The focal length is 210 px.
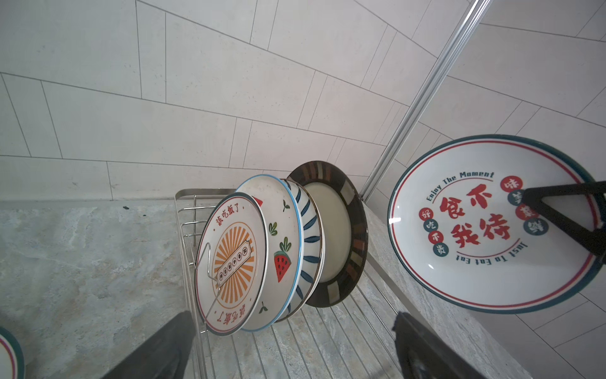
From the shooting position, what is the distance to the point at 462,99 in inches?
23.87

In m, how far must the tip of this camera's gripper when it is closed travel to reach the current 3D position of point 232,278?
0.227

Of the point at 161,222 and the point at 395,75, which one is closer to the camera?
the point at 161,222

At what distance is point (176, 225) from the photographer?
1.426ft

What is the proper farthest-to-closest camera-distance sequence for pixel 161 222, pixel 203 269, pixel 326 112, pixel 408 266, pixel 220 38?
1. pixel 326 112
2. pixel 161 222
3. pixel 220 38
4. pixel 203 269
5. pixel 408 266

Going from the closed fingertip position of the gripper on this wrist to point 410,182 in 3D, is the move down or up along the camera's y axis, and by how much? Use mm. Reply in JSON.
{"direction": "up", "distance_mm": 79}

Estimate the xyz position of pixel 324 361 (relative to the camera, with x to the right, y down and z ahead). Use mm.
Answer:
(51, 236, 336)

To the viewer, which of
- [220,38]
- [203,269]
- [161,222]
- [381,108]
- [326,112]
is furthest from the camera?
[381,108]

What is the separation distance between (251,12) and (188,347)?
18.48 inches

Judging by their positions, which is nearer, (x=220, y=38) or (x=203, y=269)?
(x=203, y=269)

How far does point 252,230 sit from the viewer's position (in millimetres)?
292

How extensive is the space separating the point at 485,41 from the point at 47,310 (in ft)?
3.366

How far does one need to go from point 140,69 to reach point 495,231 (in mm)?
566

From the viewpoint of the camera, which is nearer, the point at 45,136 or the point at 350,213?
the point at 350,213

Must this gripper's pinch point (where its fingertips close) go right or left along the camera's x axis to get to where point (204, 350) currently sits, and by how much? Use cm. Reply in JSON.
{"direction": "left", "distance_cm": 12.2}

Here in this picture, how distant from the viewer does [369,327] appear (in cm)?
40.8

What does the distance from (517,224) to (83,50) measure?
0.621 m

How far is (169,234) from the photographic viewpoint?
0.417 meters

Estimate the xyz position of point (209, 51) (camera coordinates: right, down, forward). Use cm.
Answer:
(-15.1, -25.4, 38.3)

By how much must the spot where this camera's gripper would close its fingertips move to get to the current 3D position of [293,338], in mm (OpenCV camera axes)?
(2, 158, 253)

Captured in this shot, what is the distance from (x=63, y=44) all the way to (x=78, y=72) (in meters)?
0.033

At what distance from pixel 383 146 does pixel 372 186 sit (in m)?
0.153

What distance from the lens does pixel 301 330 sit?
361mm

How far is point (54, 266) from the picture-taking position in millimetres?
312

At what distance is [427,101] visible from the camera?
67.1 cm

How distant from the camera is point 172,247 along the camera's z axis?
15.66 inches

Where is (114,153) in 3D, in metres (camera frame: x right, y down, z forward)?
(-0.345, -0.089, 0.409)
